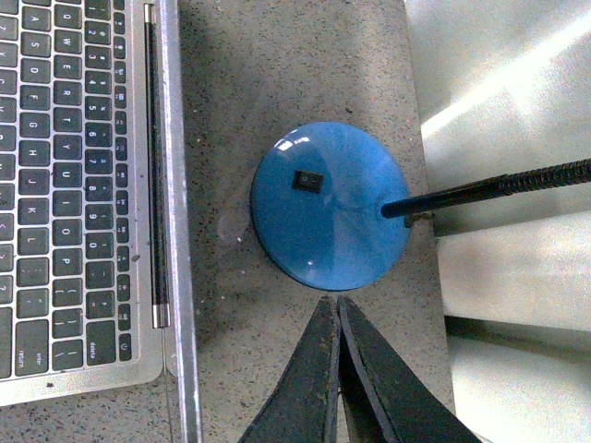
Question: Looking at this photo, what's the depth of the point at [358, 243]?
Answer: 0.292m

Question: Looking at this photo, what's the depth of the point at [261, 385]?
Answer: 0.269m

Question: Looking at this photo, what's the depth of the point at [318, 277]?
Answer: 0.286m

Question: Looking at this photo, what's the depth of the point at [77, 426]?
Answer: 0.229m

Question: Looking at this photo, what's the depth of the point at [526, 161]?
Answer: 0.273m

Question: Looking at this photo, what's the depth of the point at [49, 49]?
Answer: 0.251m

